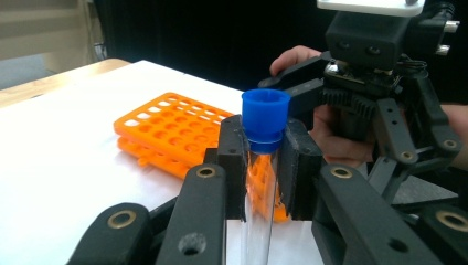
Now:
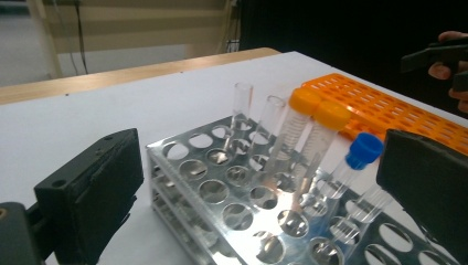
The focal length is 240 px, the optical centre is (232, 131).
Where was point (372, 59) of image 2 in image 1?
[242, 49]
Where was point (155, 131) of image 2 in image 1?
out of view
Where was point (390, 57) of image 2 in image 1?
[256, 46]
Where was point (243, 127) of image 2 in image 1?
out of view
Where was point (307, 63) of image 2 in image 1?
[156, 74]
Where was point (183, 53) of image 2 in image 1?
[43, 64]
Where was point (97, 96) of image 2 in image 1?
out of view
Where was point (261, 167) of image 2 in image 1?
out of view
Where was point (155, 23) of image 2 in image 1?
out of view
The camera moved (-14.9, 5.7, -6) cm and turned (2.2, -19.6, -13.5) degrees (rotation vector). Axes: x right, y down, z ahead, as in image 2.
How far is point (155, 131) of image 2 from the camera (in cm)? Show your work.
In image 1: out of view, so can't triangulate
Depth by eye ≈ 31.0 cm
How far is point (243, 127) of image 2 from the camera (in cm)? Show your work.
In image 1: out of view, so can't triangulate
Depth by eye ≈ 21.8 cm
